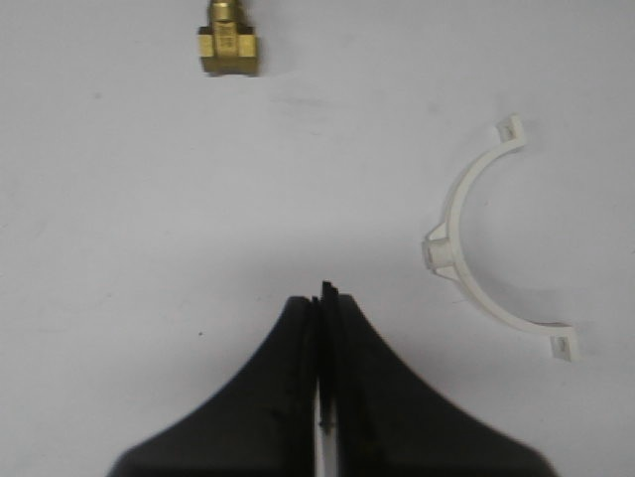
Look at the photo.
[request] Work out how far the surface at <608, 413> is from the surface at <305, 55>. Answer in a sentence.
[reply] The surface at <608, 413> and the surface at <305, 55> sit about 11.6 inches from each other.
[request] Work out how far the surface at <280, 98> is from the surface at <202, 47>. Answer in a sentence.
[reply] The surface at <280, 98> and the surface at <202, 47> sit about 2.2 inches from each other.
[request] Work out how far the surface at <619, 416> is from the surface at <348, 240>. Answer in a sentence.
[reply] The surface at <619, 416> and the surface at <348, 240> sit about 7.8 inches from each other.
